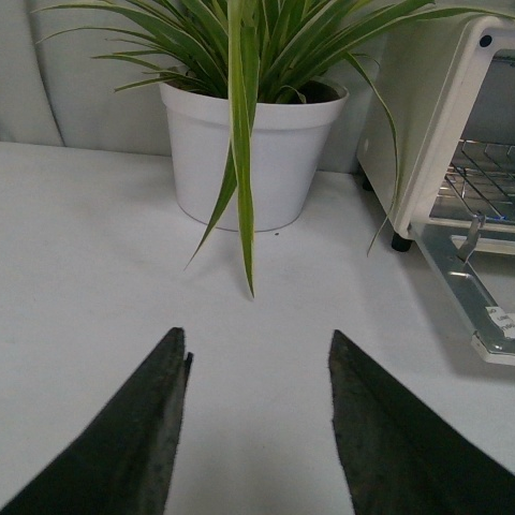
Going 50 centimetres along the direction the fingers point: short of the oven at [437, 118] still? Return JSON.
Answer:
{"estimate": false}
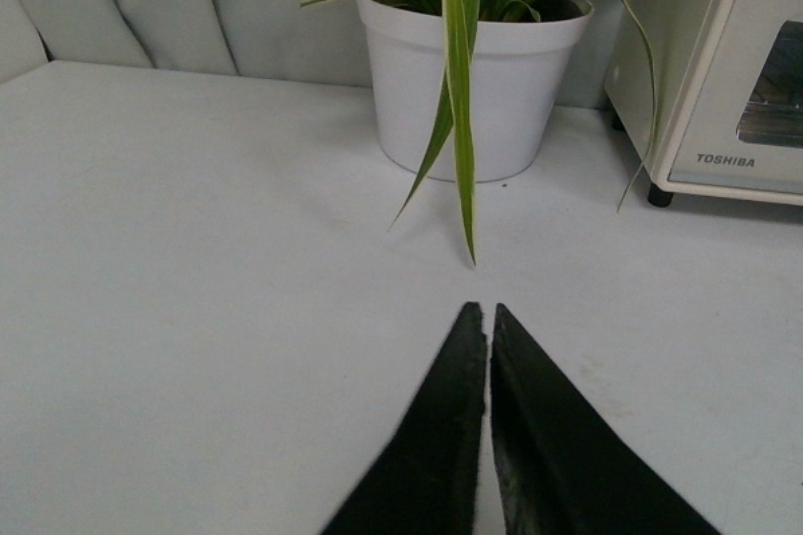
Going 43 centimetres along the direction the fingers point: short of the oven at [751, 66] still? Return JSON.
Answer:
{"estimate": false}
